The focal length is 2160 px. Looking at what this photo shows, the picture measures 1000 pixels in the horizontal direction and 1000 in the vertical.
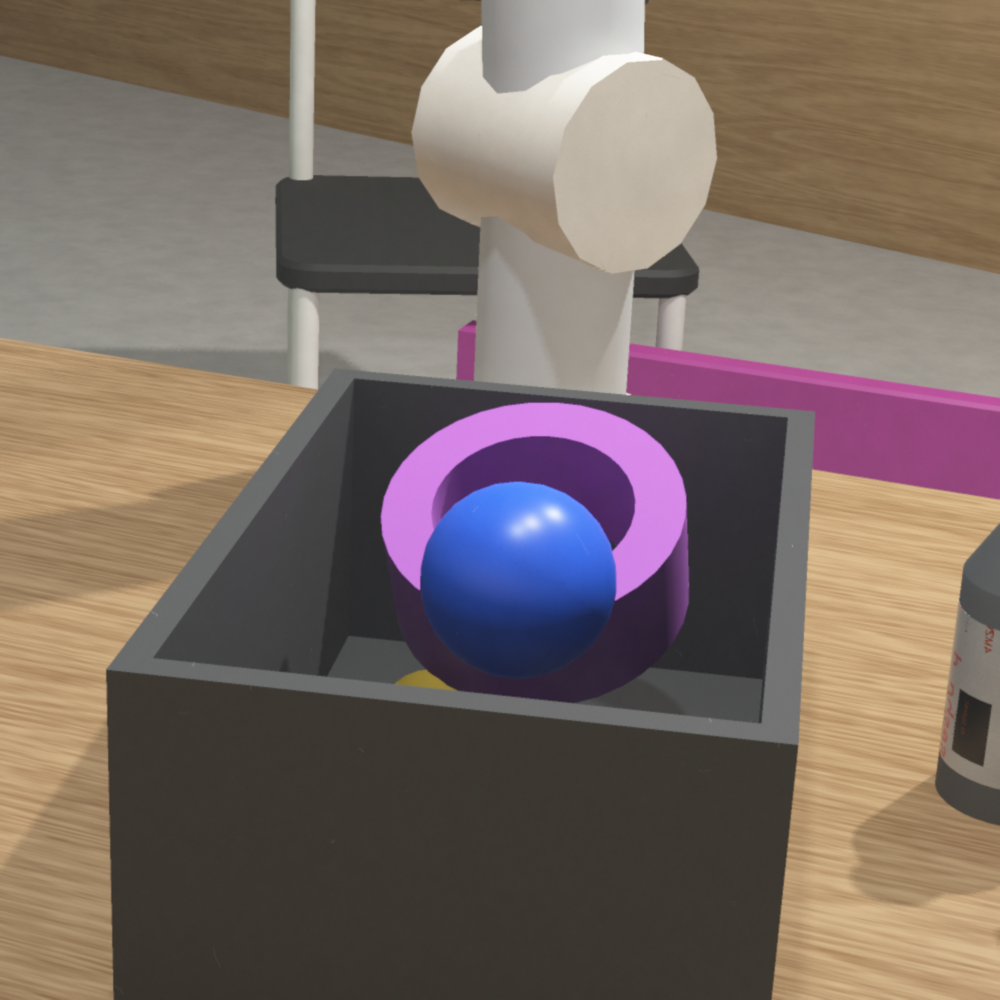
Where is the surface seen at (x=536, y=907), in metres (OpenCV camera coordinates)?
(0.011, 0.119, 0.633)

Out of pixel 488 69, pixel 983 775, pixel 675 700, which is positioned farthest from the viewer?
pixel 488 69

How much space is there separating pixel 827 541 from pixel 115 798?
516mm

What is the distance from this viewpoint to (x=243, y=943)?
25.69 inches

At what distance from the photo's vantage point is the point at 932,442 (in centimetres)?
208.9

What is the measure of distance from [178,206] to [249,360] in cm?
103.0

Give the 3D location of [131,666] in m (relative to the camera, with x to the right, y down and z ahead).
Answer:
(-0.107, 0.049, 0.629)

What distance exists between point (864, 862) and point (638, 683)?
0.505 ft

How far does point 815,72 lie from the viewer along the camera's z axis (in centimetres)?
425.3

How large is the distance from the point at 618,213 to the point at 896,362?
257.7cm

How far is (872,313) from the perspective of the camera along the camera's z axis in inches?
150.00

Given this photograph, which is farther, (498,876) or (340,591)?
(340,591)

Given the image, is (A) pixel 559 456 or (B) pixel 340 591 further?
(B) pixel 340 591

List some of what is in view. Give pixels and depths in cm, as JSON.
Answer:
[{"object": "ball", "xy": [518, 580], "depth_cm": 70.0}]

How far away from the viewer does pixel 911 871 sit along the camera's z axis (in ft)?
2.545

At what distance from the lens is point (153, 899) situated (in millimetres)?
652

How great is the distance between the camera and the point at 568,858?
2.052ft

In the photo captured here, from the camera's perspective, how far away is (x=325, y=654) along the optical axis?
0.889 meters
